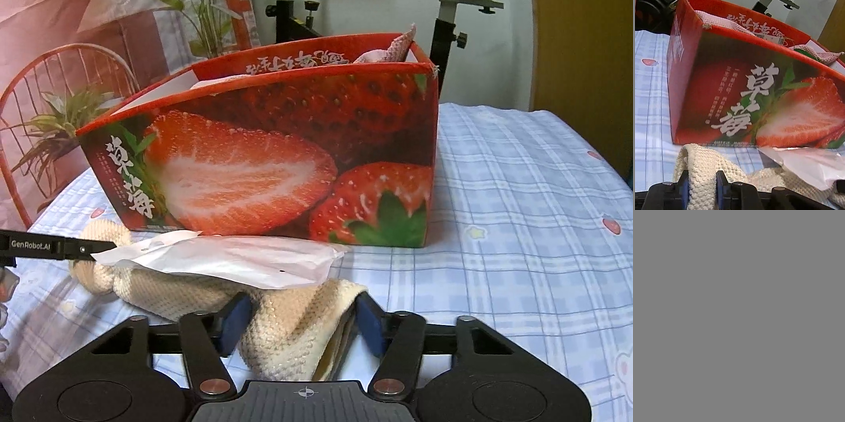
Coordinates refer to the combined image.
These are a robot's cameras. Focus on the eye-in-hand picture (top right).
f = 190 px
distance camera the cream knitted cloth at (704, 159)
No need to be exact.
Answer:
0.13 m.
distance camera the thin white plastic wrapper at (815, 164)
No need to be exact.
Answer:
0.20 m.
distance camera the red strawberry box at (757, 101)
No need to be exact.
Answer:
0.18 m.
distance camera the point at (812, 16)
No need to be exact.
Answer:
0.93 m.
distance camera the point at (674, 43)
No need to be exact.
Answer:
0.24 m.
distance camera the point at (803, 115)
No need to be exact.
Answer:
0.21 m.
